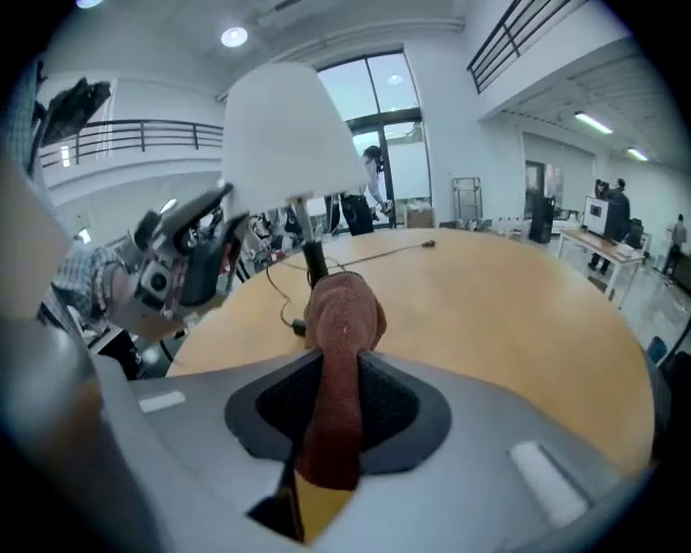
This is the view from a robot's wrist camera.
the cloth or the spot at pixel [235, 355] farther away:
spot at pixel [235, 355]
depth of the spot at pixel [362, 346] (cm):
10.2
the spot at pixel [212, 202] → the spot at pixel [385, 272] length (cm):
33.2
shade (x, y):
[286, 134]
